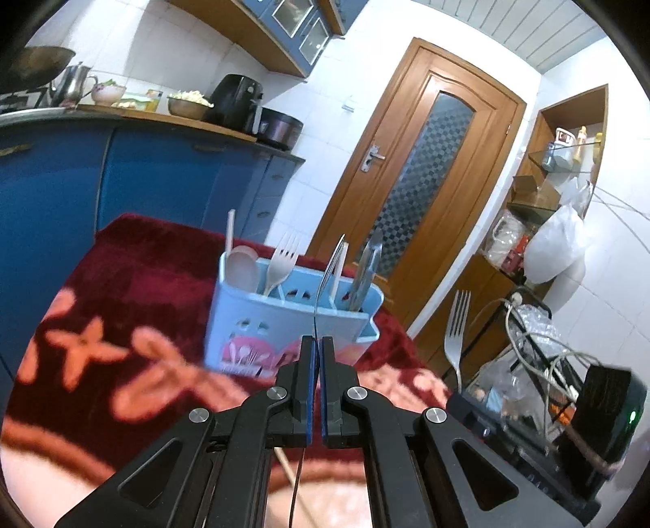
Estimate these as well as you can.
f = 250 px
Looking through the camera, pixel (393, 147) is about 51.5 in away.
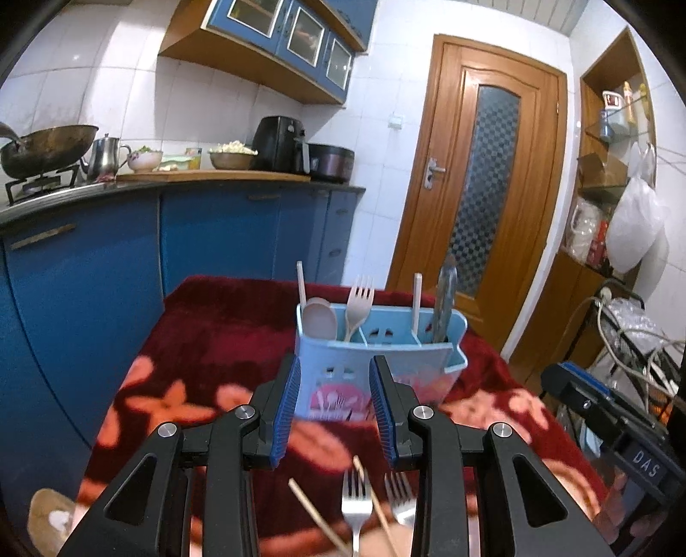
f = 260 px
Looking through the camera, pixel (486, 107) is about 40.9 in away.
